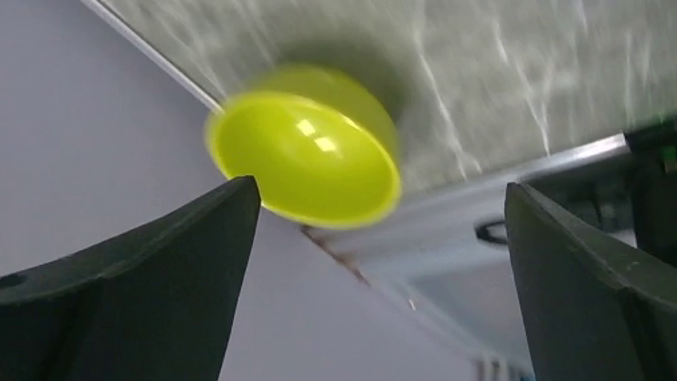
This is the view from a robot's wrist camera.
Can I get the width of the lime green bowl at 315,138? [m]
=> 0.104 meters.
Depth reading at the lime green bowl at 315,138? [m]
=> 0.338 meters.
